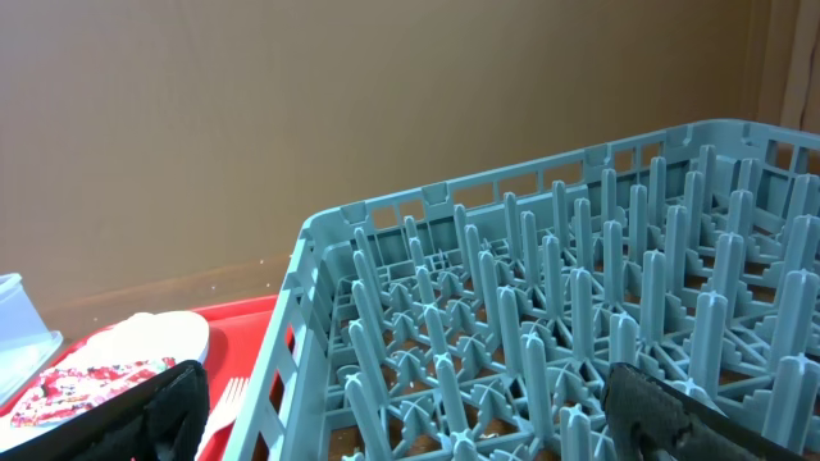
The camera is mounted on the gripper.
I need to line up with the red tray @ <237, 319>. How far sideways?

Approximately 20.2 centimeters left.

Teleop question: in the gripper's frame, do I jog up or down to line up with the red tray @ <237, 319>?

The gripper should go down.

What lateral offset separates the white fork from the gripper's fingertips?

Around 15.5 centimeters left.

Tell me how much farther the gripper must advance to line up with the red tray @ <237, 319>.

Roughly 33.0 centimeters ahead of the tips.

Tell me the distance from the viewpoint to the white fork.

Its depth is about 35.3 centimeters.

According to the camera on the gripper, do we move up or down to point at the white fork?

Looks like down.

